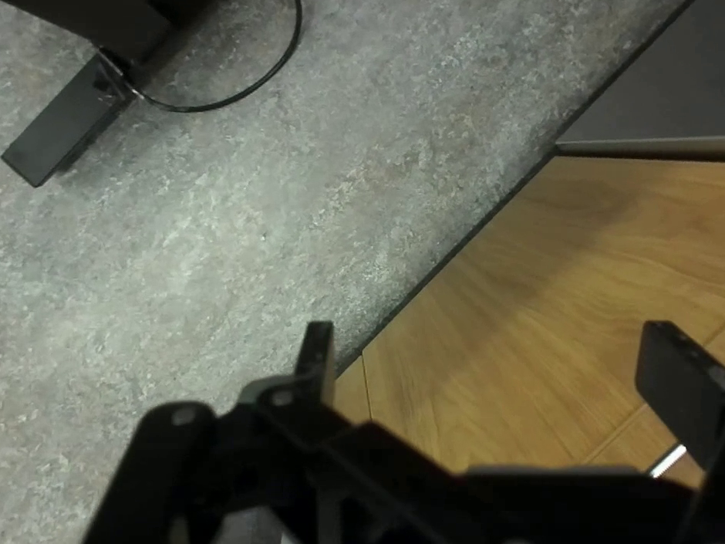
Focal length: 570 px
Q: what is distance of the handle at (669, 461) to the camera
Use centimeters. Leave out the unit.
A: 32
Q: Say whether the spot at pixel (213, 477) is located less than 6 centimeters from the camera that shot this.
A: no
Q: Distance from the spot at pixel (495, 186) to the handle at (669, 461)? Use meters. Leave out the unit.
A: 0.76
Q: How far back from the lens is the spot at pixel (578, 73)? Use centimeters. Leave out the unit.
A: 98
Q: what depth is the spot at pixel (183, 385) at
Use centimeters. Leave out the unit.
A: 108
